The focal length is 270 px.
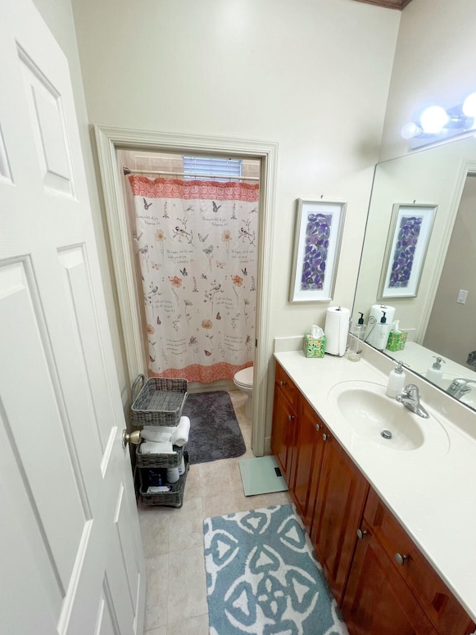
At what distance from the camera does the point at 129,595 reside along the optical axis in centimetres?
87

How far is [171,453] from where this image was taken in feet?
4.85

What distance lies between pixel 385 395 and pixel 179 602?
4.32 feet

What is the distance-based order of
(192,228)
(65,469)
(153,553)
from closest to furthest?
(65,469)
(153,553)
(192,228)

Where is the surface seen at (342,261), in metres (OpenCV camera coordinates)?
(0.63, -0.33, 1.65)

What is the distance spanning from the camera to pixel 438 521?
0.69 meters

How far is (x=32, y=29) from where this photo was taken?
52 centimetres

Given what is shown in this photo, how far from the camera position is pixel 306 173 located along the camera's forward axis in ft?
4.87

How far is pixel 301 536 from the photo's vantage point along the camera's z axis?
1.41 m

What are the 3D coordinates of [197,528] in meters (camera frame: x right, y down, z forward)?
(-0.22, 1.17, 1.46)

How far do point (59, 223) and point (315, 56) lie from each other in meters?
1.51

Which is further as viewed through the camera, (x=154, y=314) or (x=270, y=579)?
(x=154, y=314)

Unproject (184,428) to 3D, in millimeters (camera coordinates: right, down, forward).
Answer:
(-309, 651, 1581)

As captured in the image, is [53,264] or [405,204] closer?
[53,264]

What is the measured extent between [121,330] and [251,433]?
126 centimetres

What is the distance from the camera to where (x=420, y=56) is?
1.26m

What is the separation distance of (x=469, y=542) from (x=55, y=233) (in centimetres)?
118

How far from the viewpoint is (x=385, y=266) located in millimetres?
1541

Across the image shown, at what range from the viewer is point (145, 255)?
215 cm

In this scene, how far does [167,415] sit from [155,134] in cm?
136

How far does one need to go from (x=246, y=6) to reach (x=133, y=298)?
55.7 inches

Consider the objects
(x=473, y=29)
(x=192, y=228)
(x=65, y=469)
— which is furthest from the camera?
(x=192, y=228)

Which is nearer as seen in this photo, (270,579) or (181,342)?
(270,579)
